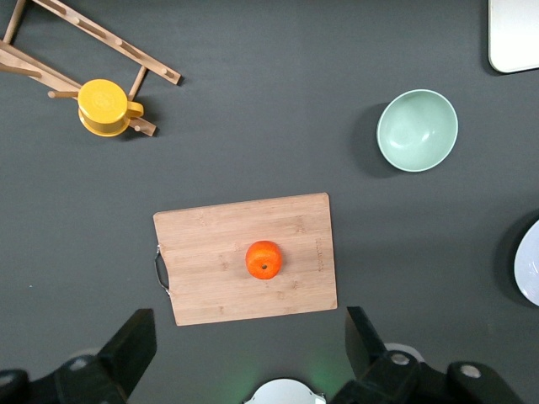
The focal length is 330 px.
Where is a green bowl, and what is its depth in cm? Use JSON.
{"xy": [418, 125], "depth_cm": 58.1}
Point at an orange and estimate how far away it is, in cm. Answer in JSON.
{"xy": [263, 257], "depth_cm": 57.2}
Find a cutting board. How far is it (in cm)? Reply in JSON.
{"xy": [205, 241], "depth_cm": 62.7}
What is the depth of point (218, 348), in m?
0.689
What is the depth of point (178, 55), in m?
0.563
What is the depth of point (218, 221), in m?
0.618
